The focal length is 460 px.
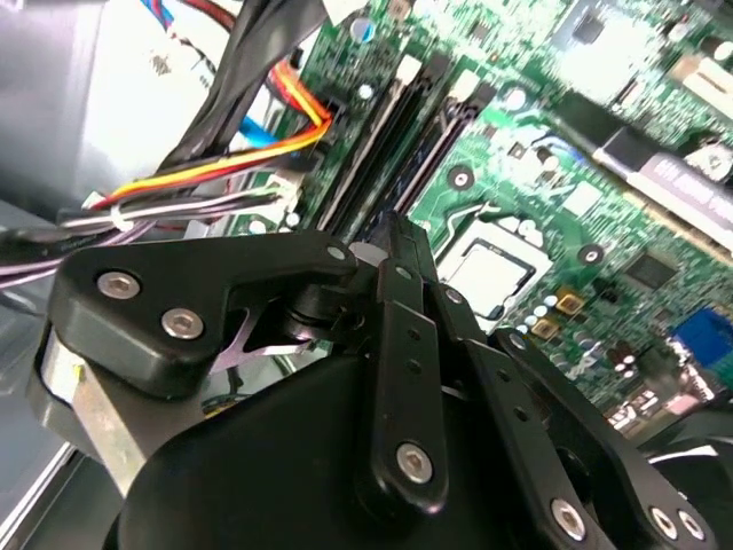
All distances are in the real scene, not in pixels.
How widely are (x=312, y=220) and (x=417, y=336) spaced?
126 mm

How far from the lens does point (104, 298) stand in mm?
71

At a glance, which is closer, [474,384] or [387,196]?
[474,384]

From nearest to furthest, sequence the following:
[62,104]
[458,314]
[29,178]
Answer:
1. [458,314]
2. [62,104]
3. [29,178]

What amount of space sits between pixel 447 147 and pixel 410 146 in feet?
0.049

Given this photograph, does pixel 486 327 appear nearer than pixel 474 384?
No

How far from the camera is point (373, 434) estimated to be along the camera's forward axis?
0.066 m

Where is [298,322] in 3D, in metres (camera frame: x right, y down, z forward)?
(-0.017, 0.013, 0.113)

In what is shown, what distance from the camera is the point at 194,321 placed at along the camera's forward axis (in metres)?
0.076

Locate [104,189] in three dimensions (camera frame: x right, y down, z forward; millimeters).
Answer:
(-136, -43, 235)

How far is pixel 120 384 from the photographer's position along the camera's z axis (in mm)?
72

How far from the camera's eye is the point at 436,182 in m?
0.201

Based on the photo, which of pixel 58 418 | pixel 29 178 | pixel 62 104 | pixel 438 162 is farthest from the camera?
pixel 29 178

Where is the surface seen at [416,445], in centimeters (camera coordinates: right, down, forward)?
(0.8, 2.6, 6.8)

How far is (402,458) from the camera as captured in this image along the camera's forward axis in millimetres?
64

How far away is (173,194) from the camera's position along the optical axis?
16.0cm

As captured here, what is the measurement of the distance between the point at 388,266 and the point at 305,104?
6.6 cm

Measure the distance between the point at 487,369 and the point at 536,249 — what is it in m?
0.130

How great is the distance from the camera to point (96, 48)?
0.199 m

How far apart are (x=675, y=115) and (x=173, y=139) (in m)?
0.218

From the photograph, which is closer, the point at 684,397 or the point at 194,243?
the point at 194,243

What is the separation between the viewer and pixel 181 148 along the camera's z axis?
0.481ft

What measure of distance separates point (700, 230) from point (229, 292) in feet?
0.428
